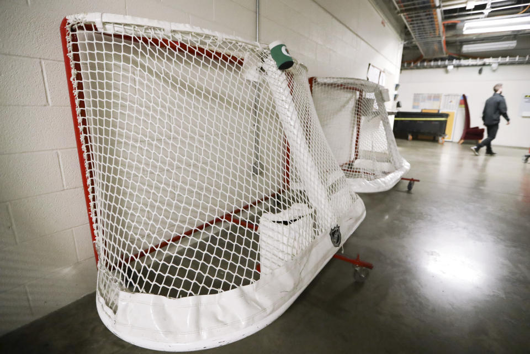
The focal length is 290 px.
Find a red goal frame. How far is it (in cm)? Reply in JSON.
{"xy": [89, 163], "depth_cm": 153.0}
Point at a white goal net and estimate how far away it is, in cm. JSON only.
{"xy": [358, 131], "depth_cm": 360.2}
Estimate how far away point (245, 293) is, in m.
1.450
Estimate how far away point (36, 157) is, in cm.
146.9
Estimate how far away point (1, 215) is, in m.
1.414
